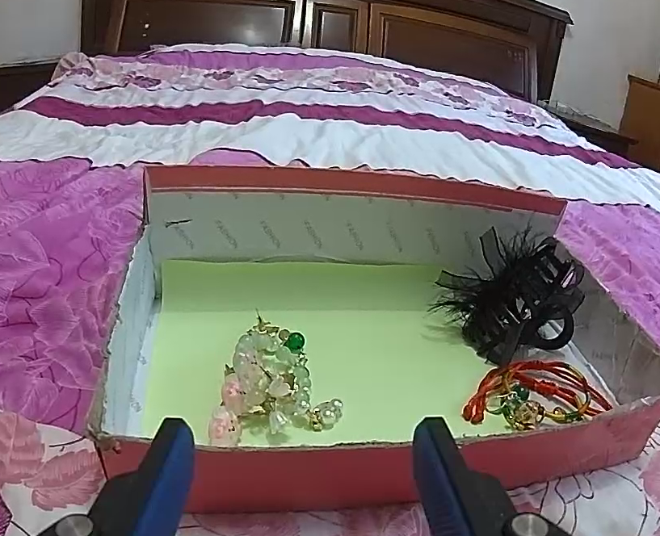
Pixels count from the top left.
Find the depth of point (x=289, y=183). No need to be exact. 276 mm
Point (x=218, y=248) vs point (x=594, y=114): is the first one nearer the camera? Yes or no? Yes
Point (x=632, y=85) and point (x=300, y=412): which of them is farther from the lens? Point (x=632, y=85)
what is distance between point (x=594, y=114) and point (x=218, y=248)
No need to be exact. 2336 mm
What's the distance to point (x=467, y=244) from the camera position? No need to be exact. 317 mm
